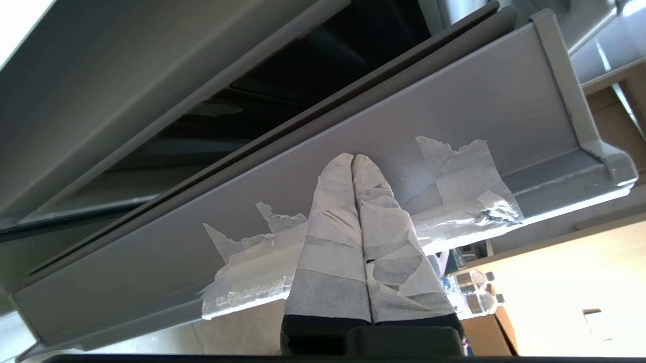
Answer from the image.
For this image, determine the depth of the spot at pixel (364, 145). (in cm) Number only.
18.0

